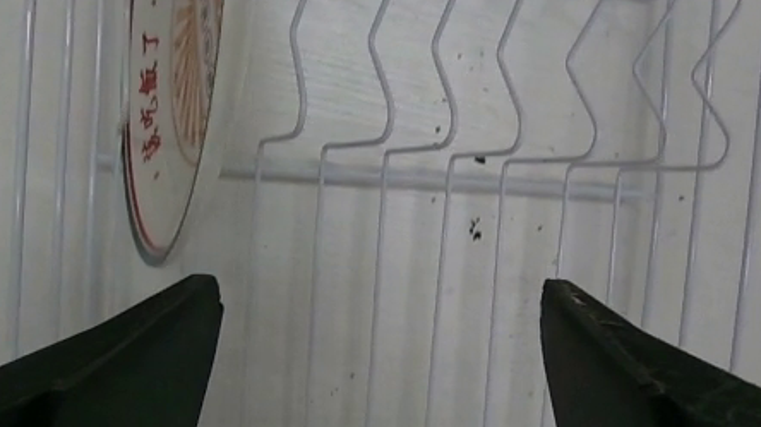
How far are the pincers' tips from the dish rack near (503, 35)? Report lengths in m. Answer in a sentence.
Distance from the claw tips to the dish rack near (503, 35) is estimated at 0.234 m.

